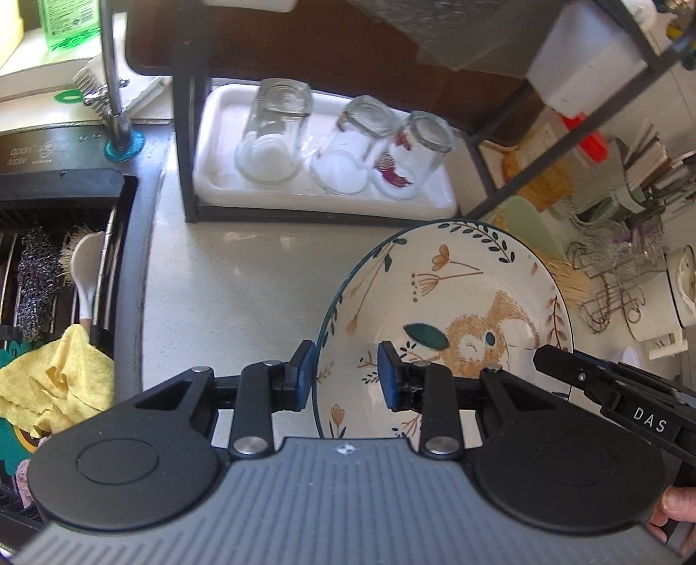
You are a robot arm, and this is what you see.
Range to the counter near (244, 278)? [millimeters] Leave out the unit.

256

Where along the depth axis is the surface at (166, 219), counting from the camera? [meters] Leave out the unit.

0.246

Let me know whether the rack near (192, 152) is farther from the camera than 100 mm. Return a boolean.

True

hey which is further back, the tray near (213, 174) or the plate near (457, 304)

tray

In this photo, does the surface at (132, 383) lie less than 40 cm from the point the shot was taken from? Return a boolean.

True

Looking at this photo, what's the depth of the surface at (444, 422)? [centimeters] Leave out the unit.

6.8

